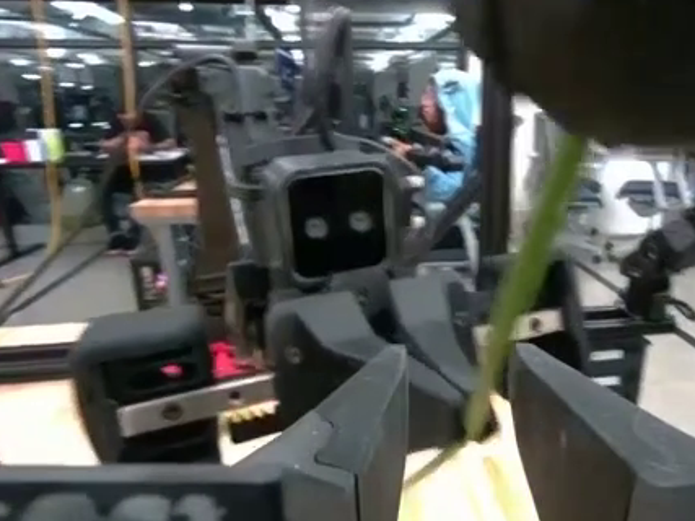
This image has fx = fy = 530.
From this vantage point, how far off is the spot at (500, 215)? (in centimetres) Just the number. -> 65.5
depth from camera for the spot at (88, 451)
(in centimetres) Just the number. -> 54.7
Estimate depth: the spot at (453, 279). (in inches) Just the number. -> 7.6
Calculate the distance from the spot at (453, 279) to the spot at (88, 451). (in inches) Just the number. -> 19.4
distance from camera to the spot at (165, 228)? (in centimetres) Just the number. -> 197.9
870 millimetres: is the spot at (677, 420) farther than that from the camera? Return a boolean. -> true
